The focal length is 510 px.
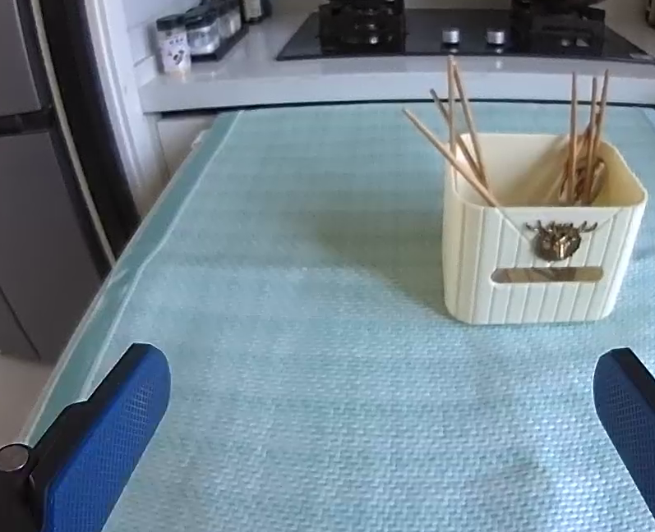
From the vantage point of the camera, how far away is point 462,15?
1099mm

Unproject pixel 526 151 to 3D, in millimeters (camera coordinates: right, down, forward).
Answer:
(188, -106, 446)

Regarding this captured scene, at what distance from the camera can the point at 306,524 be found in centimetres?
31.2

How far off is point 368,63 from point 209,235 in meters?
0.460

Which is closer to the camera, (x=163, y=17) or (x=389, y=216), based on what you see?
(x=389, y=216)

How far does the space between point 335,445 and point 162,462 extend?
134mm

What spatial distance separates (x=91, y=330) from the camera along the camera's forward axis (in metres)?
0.472

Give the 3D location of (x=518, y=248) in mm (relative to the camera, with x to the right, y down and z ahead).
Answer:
(148, -12, 374)

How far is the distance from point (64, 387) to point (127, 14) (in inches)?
26.91

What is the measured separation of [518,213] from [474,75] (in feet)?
1.690

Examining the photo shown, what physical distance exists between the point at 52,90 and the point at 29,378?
98.4 cm

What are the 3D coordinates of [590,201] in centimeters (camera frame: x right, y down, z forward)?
(24.7, -5.7, 43.1)

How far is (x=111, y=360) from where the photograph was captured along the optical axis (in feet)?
1.449

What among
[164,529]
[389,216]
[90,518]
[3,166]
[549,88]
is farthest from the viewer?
[3,166]

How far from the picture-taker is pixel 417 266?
508 millimetres

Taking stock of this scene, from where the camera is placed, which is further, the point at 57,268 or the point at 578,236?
the point at 57,268

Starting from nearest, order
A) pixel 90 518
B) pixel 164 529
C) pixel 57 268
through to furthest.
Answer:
pixel 90 518 → pixel 164 529 → pixel 57 268

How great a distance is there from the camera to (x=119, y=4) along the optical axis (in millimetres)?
752

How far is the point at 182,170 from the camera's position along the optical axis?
0.726 m

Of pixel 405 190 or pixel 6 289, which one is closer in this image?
pixel 405 190

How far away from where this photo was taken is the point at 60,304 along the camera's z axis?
1193mm

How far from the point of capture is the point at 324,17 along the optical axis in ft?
3.219

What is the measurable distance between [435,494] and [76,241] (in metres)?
0.979
